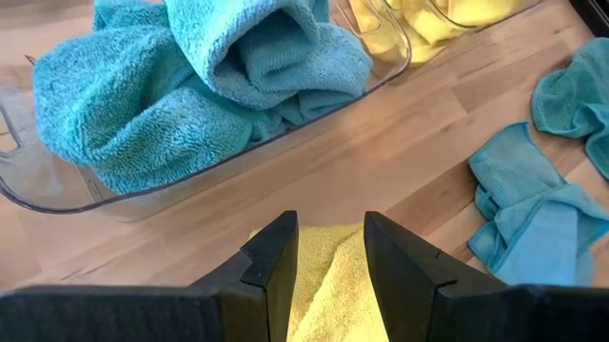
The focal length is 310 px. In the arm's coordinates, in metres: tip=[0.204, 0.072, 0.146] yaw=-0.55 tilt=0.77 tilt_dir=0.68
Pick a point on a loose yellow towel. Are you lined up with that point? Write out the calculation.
Loose yellow towel: at (324, 284)
Where the gripper would land if lowered straight down: (260, 263)
Error right in the image ≈ 0.045 m
Error up in the image ≈ -0.016 m
Image right, in the arm's axes = (cos(yaw), sin(yaw)) = (cos(-0.55), sin(-0.55)) = (0.853, -0.523)
Image up, in the arm's axes = (-sin(yaw), cos(yaw)) = (0.523, 0.853)
Move = error right · image right + error up · image up = 0.045 · (0.853, -0.523) + (-0.016) · (0.523, 0.853) = (0.030, -0.037) m
Goal = tip + move = (0.204, 0.072) + (0.030, -0.037) = (0.234, 0.035) m
Distance to move = √(0.030² + (-0.037)²) = 0.048 m
Lined up (within 0.02 m)? 0.048 ≥ 0.02, so no
